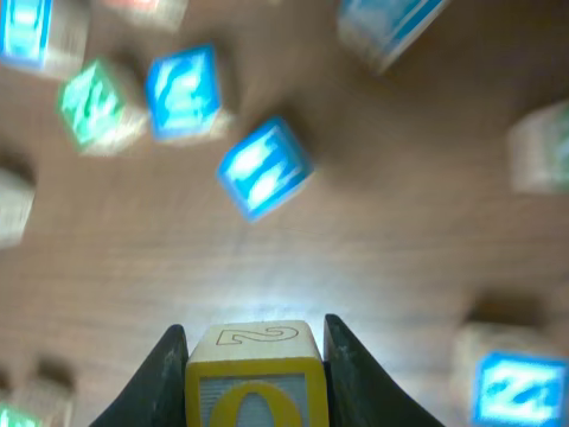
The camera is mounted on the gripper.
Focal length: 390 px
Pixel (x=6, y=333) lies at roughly 9.2 in from the camera.
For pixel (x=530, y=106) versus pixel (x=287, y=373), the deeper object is pixel (x=530, y=106).
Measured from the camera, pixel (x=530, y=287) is 7.6 in away.
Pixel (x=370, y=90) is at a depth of 7.6 in.
